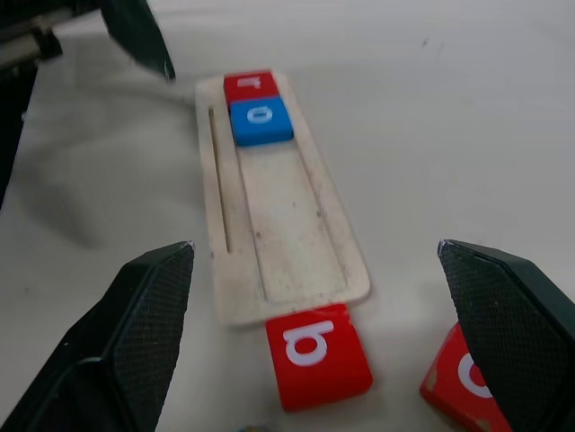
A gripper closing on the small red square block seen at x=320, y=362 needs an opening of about three centimetres.
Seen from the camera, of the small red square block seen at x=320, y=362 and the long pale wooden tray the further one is the long pale wooden tray.
